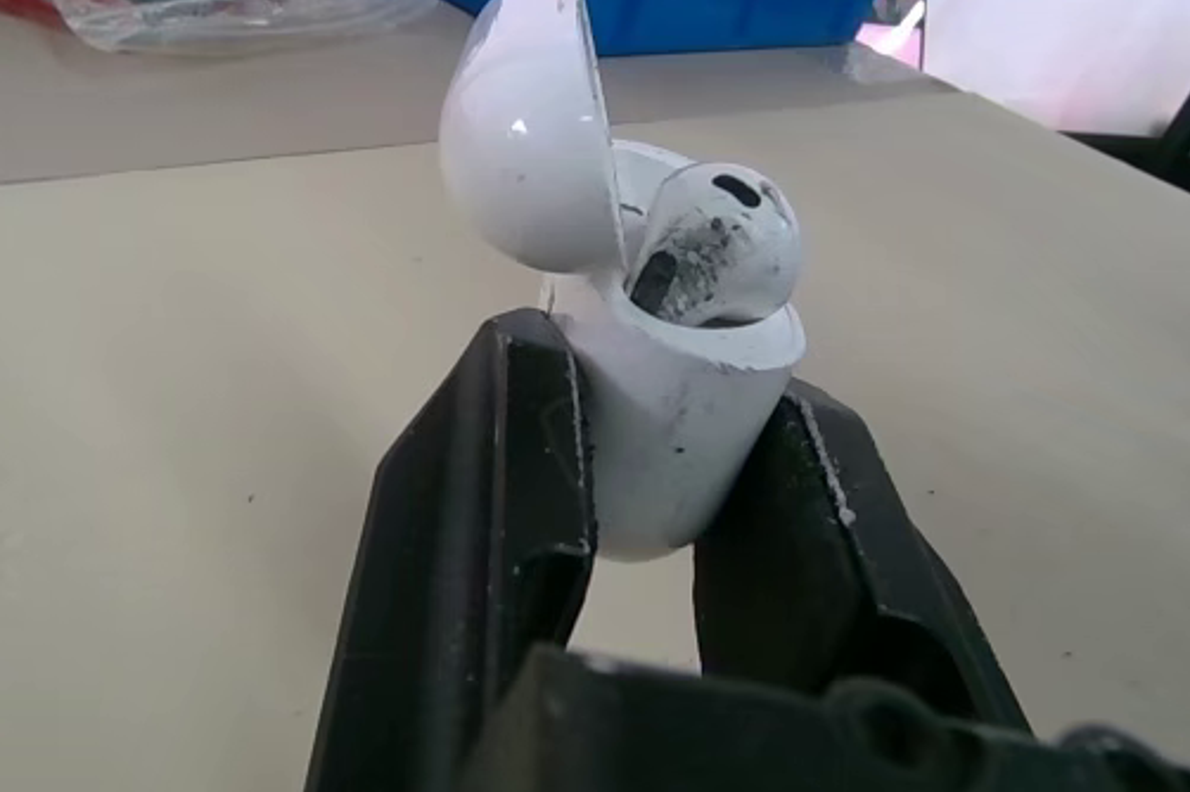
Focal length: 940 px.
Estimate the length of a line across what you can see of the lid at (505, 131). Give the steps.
Physical span ≈ 1.3 cm
Endpoints: (439, 144), (604, 112)
Span in the image = √((604 − 439)² + (144 − 112)²) = 168 px
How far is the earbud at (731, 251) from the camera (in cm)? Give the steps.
Physical span ≈ 1.2 cm
Endpoints: (646, 227), (798, 271)
Span in the image = √((798 − 646)² + (271 − 227)²) = 158 px
Depth = focal length × physical span / span in the image = 940 × 1.2 / 158 = 7.1 cm
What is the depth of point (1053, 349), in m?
0.351
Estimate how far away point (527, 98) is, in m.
0.066
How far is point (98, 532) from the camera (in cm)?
17.8
